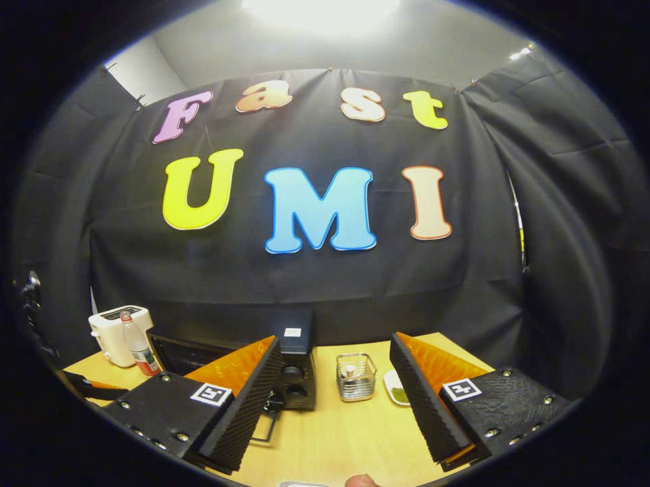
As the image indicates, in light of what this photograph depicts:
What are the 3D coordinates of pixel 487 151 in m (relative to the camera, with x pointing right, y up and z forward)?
(0.710, 0.469, 0.669)

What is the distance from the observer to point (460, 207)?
2.231 feet

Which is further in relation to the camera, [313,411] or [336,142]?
[336,142]

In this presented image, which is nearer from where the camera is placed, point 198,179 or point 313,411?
point 313,411

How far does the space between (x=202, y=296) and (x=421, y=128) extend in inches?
43.65

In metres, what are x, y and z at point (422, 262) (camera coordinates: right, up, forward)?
(0.322, -0.071, 0.660)

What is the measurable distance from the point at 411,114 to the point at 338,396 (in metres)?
1.11

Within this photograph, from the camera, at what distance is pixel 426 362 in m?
0.09

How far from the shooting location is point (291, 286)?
0.65m

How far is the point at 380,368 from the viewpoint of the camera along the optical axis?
0.45 meters

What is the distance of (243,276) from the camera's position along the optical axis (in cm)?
65.3

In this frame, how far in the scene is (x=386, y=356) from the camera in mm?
510

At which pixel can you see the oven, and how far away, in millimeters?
(300, 379), 287 millimeters

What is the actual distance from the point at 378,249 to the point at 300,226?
256mm

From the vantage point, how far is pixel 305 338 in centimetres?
34.6

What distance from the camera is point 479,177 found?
669mm

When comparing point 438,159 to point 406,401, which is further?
point 438,159

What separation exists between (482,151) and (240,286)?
1131mm
